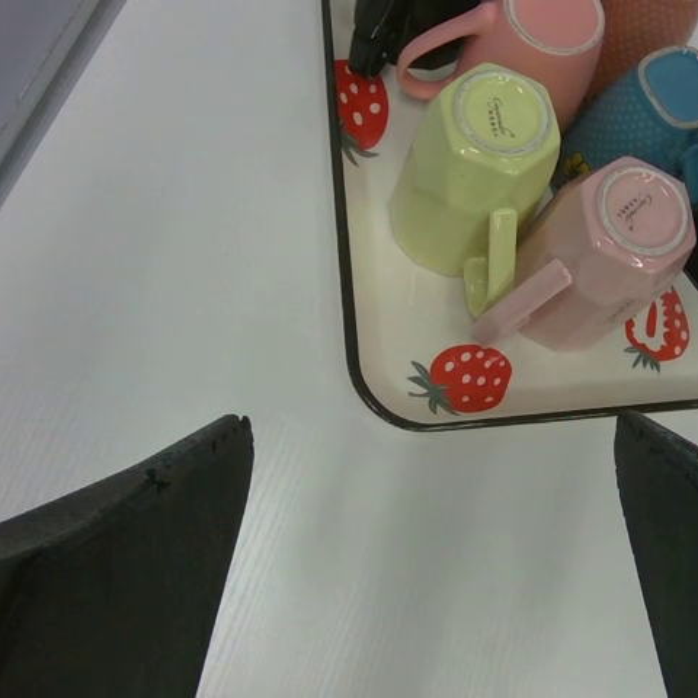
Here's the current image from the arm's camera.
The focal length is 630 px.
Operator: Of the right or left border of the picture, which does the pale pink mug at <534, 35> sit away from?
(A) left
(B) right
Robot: A
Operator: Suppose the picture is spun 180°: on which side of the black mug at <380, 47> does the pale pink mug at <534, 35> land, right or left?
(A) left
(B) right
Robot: A
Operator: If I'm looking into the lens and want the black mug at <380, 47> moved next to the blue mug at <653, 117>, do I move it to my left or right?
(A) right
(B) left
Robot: B
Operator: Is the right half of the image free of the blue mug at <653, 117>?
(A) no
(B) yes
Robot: A
